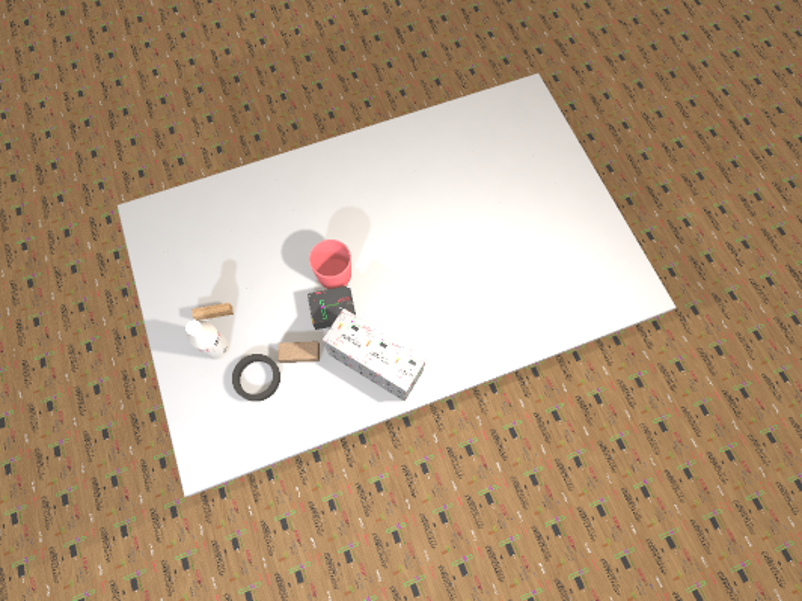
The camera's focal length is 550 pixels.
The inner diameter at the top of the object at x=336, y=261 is 9 cm.
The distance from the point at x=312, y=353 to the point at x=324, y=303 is 11 cm.
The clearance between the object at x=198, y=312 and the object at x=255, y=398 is 11 cm.
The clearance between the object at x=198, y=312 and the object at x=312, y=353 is 14 cm.
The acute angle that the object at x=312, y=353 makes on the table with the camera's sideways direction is 3°.
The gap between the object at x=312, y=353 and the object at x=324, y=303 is 3 cm.
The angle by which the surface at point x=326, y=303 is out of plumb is 90°.
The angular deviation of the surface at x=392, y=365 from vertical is 90°.
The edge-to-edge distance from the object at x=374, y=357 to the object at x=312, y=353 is 2 cm.
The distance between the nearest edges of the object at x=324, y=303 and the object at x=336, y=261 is 1 cm.
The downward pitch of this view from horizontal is 71°.
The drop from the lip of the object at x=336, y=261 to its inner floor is 9 cm.
